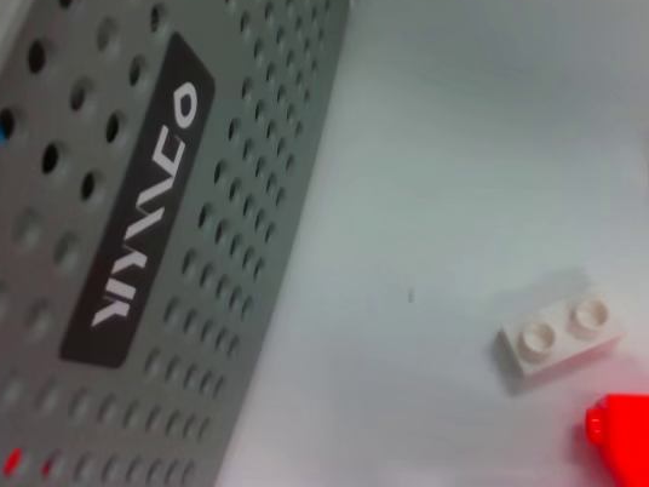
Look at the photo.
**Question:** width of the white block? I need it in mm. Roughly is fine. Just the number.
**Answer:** 15

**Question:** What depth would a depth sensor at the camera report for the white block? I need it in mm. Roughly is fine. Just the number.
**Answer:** 204

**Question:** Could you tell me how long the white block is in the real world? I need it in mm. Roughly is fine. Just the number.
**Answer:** 30

